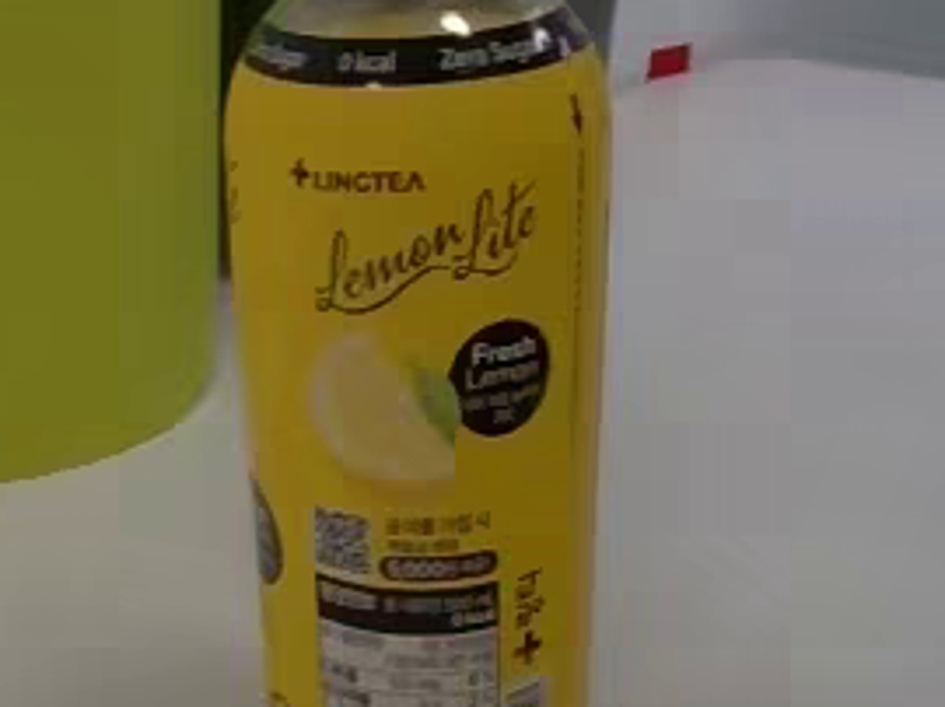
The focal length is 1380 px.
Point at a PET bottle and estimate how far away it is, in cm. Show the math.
Position in the image: (421, 355)
Edge pixels: (239, 323), (603, 323)
Size in the image = 603 − 239 = 364 px
True size ≈ 6.0 cm
Depth = focal length × true size / size in the image = 1380 × 6.0 / 364 = 22.7 cm
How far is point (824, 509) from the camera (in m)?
0.398
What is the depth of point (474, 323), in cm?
21.0
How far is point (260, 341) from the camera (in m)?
0.227
